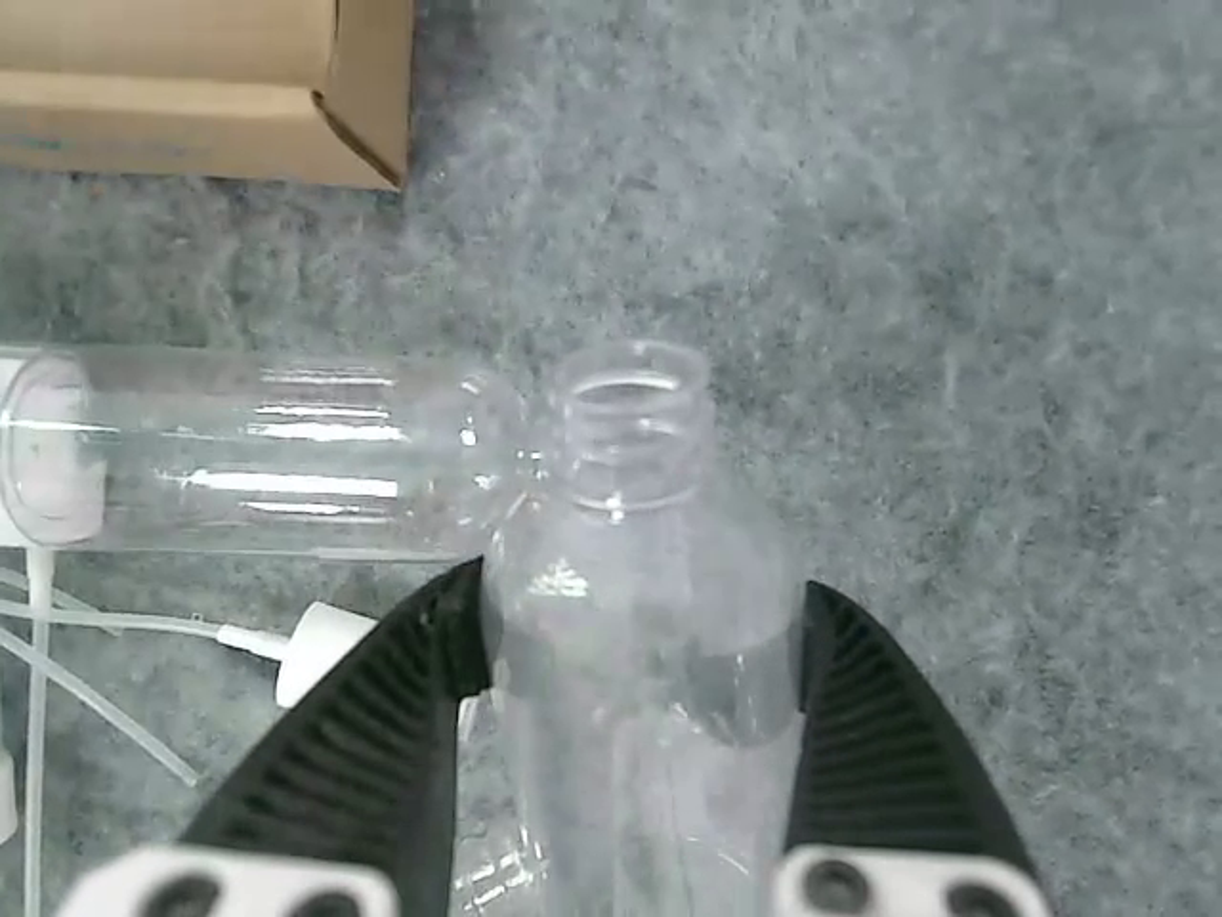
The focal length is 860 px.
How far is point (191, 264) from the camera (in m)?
0.199
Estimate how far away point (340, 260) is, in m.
0.199
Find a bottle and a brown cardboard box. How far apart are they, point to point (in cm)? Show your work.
Bottle: pixel (134, 447), depth: about 20.0 cm
Brown cardboard box: pixel (184, 86), depth: about 14.7 cm
Gap across the image: about 7.2 cm
Depth gap = 20.0 - 14.7 = 5.3 cm
Total distance = sqrt(gap across the image^2 + depth gap^2) = sqrt(7.2^2 + 5.3^2) = 8.9 cm
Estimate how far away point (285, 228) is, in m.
0.198
